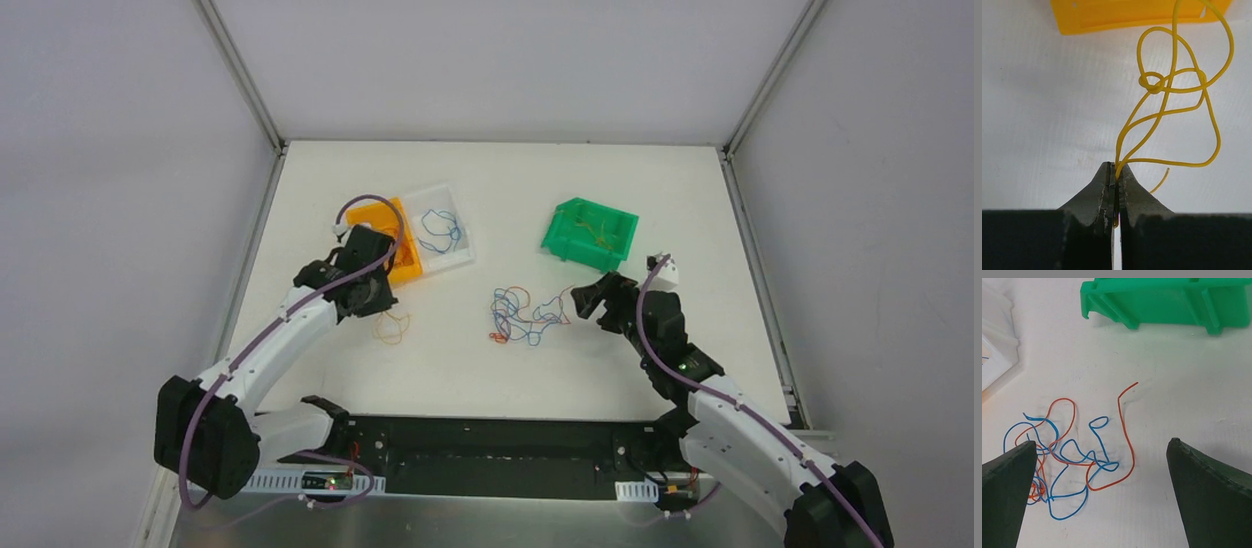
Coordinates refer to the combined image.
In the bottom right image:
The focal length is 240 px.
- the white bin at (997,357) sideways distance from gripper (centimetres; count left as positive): 15.4
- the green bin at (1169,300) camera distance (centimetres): 20.0
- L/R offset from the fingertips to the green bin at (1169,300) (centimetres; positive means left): -5.5
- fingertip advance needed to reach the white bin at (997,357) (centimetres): 20.8
